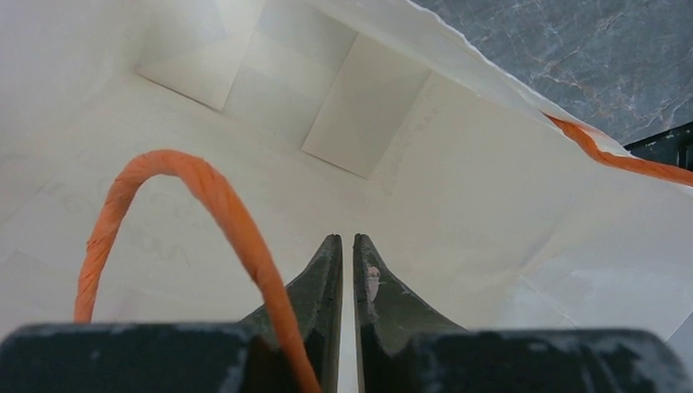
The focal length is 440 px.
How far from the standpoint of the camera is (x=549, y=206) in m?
0.17

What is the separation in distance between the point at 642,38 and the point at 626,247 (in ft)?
1.09

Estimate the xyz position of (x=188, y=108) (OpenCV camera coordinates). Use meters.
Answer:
(-0.125, -0.070, 0.344)

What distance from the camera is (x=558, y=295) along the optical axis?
0.510ft

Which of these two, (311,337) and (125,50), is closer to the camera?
(311,337)

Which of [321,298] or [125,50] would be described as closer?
[321,298]

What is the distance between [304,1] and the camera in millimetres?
321

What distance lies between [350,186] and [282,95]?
3.90 inches

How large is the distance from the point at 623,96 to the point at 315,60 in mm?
283

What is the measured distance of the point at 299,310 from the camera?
3.35 inches

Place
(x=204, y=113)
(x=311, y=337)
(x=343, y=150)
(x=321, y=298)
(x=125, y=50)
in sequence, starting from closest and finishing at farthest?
(x=311, y=337)
(x=321, y=298)
(x=125, y=50)
(x=204, y=113)
(x=343, y=150)

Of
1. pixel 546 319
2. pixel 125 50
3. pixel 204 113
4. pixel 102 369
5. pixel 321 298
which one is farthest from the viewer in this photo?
pixel 204 113

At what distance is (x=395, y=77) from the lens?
353 millimetres

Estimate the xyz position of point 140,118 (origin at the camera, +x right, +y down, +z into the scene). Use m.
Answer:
(-0.162, -0.061, 0.341)

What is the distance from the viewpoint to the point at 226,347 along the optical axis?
0.03 meters

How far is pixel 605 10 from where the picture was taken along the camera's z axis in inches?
14.00

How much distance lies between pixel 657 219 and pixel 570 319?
0.05 m

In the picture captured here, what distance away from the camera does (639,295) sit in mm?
131

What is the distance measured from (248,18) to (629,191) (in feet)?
0.92

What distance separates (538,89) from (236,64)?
25.6cm

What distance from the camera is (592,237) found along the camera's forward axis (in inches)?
5.69

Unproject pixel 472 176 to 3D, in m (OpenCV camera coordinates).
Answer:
(0.067, -0.011, 0.231)

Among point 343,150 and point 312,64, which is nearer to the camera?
point 312,64
